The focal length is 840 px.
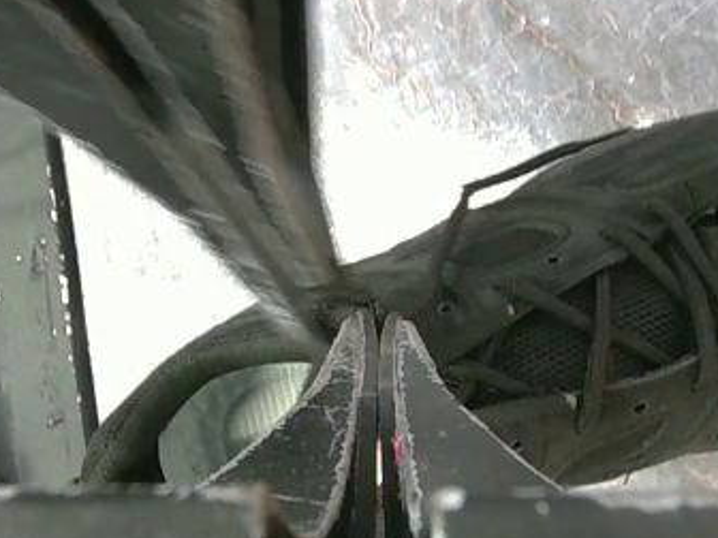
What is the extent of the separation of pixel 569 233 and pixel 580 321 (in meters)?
0.030

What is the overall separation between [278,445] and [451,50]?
25.3 cm

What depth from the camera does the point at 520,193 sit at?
248 mm

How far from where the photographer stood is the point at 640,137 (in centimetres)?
24.6

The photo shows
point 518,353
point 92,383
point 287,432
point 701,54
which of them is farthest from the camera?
point 92,383

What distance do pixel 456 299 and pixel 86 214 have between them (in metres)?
0.234

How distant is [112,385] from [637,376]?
247 mm

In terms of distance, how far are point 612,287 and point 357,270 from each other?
7.4 centimetres

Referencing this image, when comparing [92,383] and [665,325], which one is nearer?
[665,325]

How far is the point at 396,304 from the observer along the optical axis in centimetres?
21.4

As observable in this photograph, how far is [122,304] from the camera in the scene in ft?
1.223

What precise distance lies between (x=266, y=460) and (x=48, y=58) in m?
0.059

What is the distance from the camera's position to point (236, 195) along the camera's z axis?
127 millimetres

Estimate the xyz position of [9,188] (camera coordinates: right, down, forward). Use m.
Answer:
(-0.167, -0.039, 0.406)

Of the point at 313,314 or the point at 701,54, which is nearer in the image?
the point at 313,314

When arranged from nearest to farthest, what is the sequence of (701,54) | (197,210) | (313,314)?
(197,210), (313,314), (701,54)

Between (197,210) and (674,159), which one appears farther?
(674,159)

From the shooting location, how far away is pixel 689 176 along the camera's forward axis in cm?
21.8

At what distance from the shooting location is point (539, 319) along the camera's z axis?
203mm

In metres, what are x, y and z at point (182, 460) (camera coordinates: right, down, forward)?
(-0.057, 0.062, 0.277)

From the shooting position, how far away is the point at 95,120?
116mm

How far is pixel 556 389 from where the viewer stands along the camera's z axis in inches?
7.48

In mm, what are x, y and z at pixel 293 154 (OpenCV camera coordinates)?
(-11, -19, 137)
